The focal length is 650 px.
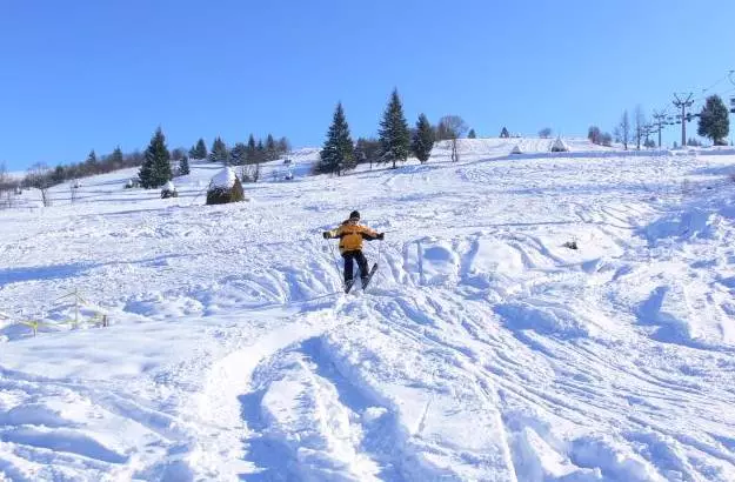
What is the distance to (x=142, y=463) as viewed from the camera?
4641mm

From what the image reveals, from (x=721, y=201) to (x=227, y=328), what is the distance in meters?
15.5

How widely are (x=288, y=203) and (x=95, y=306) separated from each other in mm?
16647

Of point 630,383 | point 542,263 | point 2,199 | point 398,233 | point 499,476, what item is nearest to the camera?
point 499,476

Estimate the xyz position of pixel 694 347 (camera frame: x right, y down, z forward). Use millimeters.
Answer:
(3925, 1278, 7801)

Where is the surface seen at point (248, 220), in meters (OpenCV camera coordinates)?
(-4.05, -0.70, 22.16)

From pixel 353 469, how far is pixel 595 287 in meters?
7.16

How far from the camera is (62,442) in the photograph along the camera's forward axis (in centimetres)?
491

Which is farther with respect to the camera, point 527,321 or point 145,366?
point 527,321

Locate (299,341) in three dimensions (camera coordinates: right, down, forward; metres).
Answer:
(-0.85, 1.25, 8.11)

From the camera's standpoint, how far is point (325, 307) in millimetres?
9812

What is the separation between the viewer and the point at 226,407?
588cm

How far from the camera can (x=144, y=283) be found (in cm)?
1280

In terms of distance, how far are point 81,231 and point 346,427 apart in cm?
1926

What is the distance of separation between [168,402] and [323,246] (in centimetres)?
911

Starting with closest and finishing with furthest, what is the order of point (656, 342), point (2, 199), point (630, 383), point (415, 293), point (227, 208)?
point (630, 383), point (656, 342), point (415, 293), point (227, 208), point (2, 199)

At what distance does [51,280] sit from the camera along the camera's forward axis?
1391 cm

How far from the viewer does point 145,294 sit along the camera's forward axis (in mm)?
11867

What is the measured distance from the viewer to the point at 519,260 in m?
12.9

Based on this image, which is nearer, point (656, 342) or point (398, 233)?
point (656, 342)

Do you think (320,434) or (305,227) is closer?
(320,434)

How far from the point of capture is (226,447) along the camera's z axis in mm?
5012

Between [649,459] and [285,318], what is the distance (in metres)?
5.47
